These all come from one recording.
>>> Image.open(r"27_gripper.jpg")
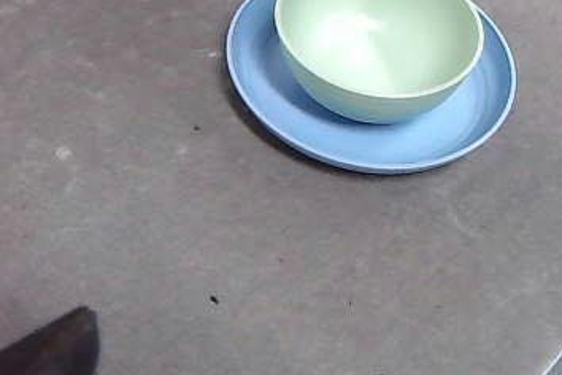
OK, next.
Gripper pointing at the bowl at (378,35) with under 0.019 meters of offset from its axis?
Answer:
no
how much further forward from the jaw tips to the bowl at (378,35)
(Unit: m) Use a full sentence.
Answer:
Ignoring sideways offset, the bowl at (378,35) is ahead of the fingertips along the gripper's pointing direction by 0.42 meters.
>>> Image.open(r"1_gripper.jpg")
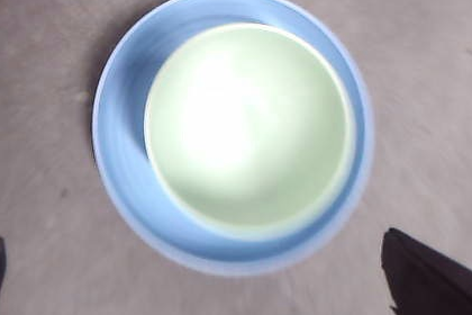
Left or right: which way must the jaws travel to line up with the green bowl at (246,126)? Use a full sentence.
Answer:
To bring the tool in line with the green bowl at (246,126), nudge it right.
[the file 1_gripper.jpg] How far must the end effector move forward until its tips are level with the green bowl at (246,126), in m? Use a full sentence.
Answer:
For the fingertips to be even with the green bowl at (246,126), the arm must advance 0.25 meters.
